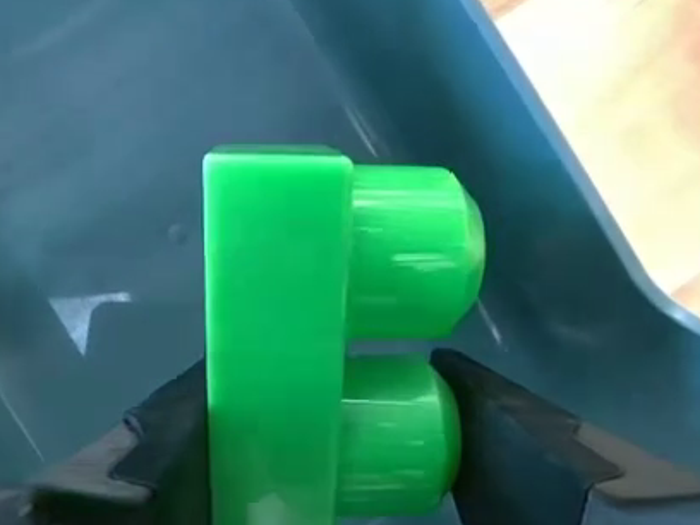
Which object lies further away from the lens, the point at (0, 96) or the bright green block at (319, 362)?
A) the bright green block at (319, 362)
B) the point at (0, 96)
=> B) the point at (0, 96)
Check if the point at (390, 393) is closer to camera than the point at (620, 428).
A) Yes
B) No
=> A) Yes
Checking: how far is the point at (297, 378) from my camera right now?
A) 0.04 metres
B) 0.02 metres
C) 0.01 metres
D) 0.08 metres
=> D) 0.08 metres
Determine whether the point at (333, 301) or the point at (494, 102) is closer to the camera.
A) the point at (333, 301)
B) the point at (494, 102)
=> A) the point at (333, 301)
I'd like to know the distance between the bright green block at (319, 362) and the point at (333, 301). (Unit: meters) No need to be exact.
=> 0.01 metres.
How far back from the lens is the point at (199, 191)?
A) 0.25 metres
B) 0.08 metres
C) 0.44 metres
D) 0.14 metres
=> D) 0.14 metres
